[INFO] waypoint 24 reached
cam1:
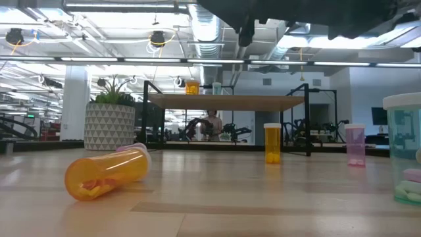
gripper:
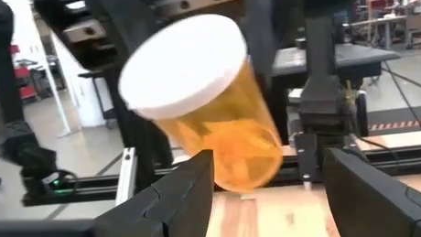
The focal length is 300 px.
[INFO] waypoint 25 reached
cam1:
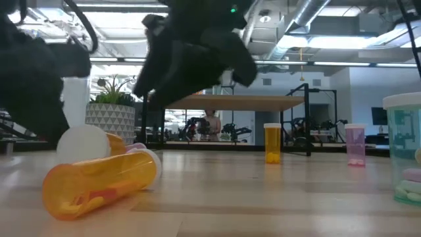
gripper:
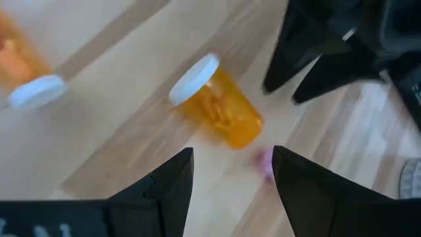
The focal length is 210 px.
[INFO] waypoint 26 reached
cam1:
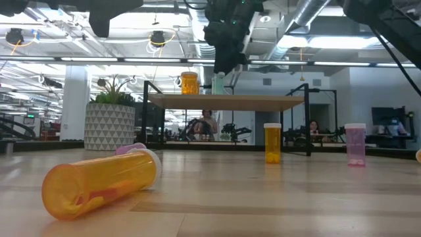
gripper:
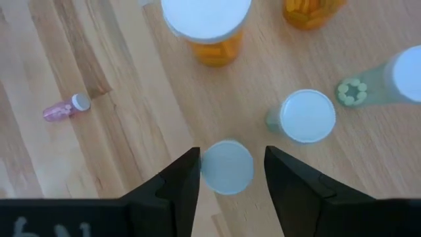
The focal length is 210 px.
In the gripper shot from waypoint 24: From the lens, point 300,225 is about 43.9 cm away.
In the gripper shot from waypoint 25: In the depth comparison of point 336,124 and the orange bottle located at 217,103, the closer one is the orange bottle located at 217,103.
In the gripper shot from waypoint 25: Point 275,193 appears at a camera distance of 21.0 cm.
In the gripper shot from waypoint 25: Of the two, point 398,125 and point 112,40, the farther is point 398,125.
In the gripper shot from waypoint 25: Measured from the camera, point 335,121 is 26.8 cm away.
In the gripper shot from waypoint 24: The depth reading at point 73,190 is 69.5 cm.
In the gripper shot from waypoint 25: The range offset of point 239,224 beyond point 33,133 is 6.3 cm.
